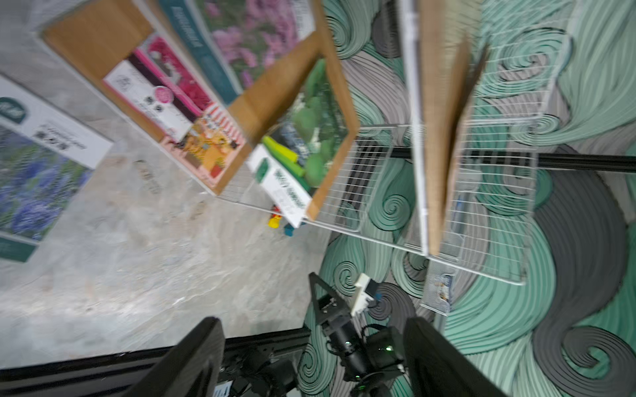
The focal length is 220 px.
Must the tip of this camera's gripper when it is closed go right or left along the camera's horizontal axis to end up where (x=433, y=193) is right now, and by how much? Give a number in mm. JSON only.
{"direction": "right", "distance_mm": 87}

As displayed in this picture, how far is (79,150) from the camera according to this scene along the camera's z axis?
11.98 inches

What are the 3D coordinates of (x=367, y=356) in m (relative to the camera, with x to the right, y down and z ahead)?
(0.101, 0.282, 0.430)

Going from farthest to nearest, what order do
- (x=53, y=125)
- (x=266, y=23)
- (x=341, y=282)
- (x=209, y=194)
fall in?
(x=341, y=282) → (x=209, y=194) → (x=53, y=125) → (x=266, y=23)

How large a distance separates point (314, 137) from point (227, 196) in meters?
0.296

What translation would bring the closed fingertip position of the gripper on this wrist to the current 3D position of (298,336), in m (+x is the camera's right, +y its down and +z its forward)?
(-0.059, 0.395, 0.686)

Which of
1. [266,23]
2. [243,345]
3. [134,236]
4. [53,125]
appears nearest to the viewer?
[266,23]

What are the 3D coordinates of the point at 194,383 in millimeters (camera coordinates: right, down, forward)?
(-41, 58, 75)

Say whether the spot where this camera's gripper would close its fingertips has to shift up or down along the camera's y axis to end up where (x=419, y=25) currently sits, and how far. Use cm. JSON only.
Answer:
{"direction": "up", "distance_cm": 11.6}

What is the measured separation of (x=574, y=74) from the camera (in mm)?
459

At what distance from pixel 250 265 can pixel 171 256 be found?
0.196 m

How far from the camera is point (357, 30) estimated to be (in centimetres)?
53.0

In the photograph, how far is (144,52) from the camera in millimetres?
335

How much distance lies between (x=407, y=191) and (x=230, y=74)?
78.5 centimetres

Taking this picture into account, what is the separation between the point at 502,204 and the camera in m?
0.689

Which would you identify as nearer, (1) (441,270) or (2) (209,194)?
(2) (209,194)

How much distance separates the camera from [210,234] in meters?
0.475

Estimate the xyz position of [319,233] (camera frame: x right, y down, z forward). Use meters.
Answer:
(0.016, 0.112, 0.805)

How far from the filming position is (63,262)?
30.8cm

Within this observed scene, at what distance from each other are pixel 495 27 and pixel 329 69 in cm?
39.5

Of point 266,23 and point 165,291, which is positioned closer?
point 266,23

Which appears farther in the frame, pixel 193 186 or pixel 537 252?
pixel 537 252

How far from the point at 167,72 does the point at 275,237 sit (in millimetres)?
421

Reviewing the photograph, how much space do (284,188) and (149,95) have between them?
0.280 m

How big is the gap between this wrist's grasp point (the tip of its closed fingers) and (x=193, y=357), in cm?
4.6

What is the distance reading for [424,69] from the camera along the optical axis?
10.2cm

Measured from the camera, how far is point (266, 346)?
0.651 m
